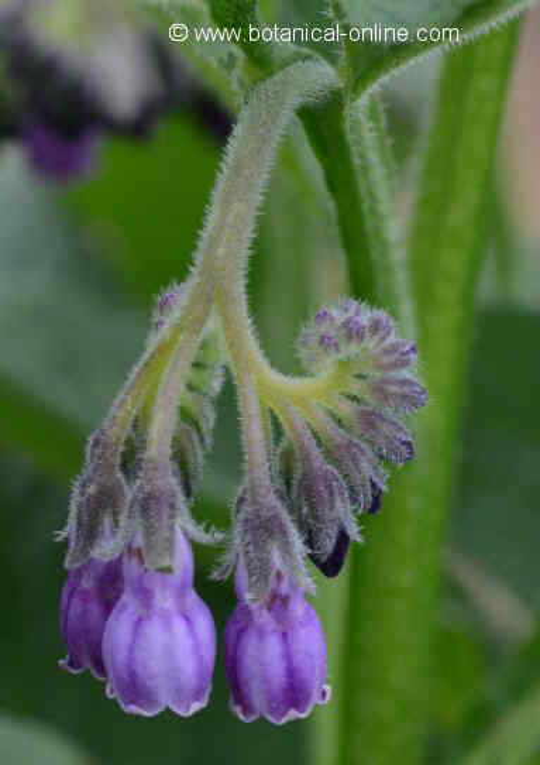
For the purple flower tube near 160,638, the width is 0.008 m.
For the comfrey flower near 278,486, the width is 0.023 m.
In real life, the comfrey flower near 278,486 is about 0.048 m long.
The range from the camera to the comfrey flower near 278,486 is 0.166 m.
